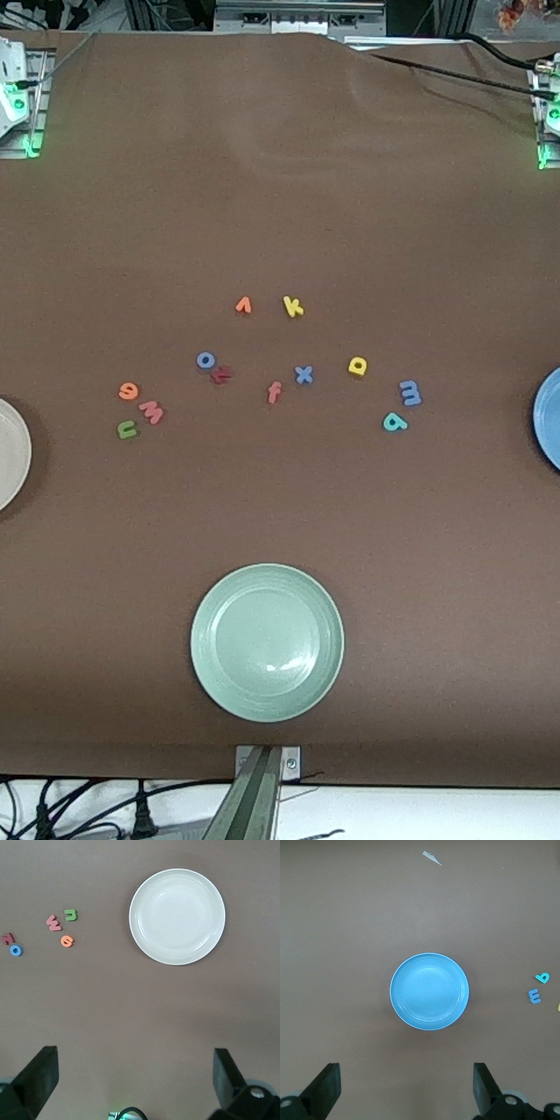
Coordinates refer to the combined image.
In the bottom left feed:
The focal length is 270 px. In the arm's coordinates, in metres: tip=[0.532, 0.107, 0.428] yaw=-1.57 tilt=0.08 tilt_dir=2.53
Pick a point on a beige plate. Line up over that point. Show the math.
Beige plate: at (177, 916)
Going straight down, the gripper lands at: (158, 949)
Gap right in the image ≈ 0.043 m
Gap up in the image ≈ 0.070 m
Image right, in the arm's axes = (cos(yaw), sin(yaw)) = (cos(-1.57), sin(-1.57)) = (0.001, -1.000)
Image up, in the arm's axes = (-sin(yaw), cos(yaw)) = (1.000, 0.001)
Move = gap right * image right + gap up * image up = 0.043 * (0.001, -1.000) + 0.070 * (1.000, 0.001) = (0.070, -0.043) m
New position = tip + move = (0.532, 0.107) + (0.070, -0.043) = (0.602, 0.064) m
Length of the move = sqrt(0.070^2 + (-0.043)^2) = 0.082 m
Lined up to begin with (within 0.02 m)? 0.082 >= 0.02, so no
